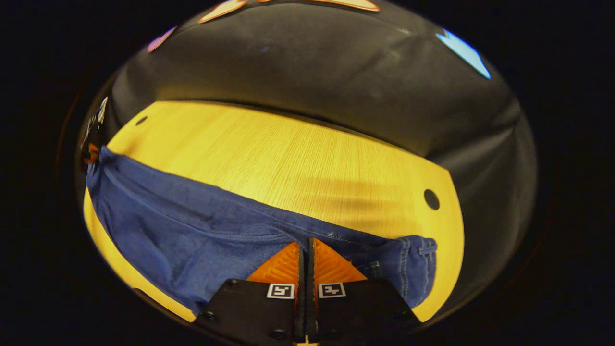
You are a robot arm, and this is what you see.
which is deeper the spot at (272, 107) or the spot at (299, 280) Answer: The spot at (272, 107), it's more distant.
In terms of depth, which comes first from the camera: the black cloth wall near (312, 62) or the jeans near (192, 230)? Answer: The jeans is closer.
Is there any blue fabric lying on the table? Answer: Yes, a piece of blue fabric is lying on it.
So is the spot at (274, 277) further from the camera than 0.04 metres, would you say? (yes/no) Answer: yes
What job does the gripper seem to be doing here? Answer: Handling or folding a pair of jeans
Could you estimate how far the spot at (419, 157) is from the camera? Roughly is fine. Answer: 0.32 metres from the camera.
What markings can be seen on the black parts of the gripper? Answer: Black-and-white square markers
